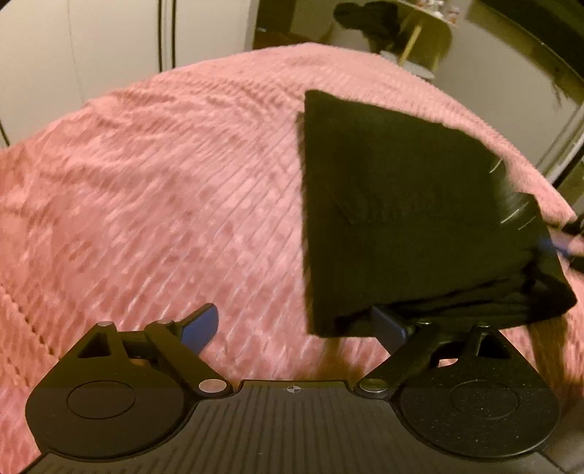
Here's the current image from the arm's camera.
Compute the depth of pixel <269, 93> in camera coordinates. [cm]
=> 33.1 centimeters
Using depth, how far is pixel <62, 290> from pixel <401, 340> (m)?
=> 0.227 meters
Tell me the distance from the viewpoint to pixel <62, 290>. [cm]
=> 15.2 centimeters
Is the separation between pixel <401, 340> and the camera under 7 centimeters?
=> no
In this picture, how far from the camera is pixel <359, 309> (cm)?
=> 17.5 centimeters
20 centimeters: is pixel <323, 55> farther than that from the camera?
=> yes
